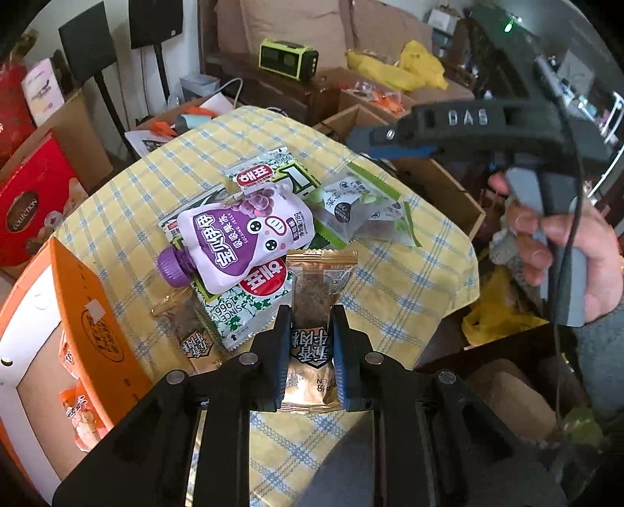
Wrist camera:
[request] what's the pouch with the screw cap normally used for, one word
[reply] Drinking
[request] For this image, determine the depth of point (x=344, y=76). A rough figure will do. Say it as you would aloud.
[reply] Seventy-five centimetres.
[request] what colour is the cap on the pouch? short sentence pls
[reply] The cap is purple.
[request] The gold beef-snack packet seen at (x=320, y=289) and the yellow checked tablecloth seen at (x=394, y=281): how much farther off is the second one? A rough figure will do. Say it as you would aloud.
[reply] Nine centimetres.
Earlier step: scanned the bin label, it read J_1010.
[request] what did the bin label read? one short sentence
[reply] The bin label read J_1010.
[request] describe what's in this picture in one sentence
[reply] A black gripper is closed around a gold snack packet over a cloth-covered table with other snack packs and a purple and white pouch, with boxes around it and a hand holding another gripper device on the right.
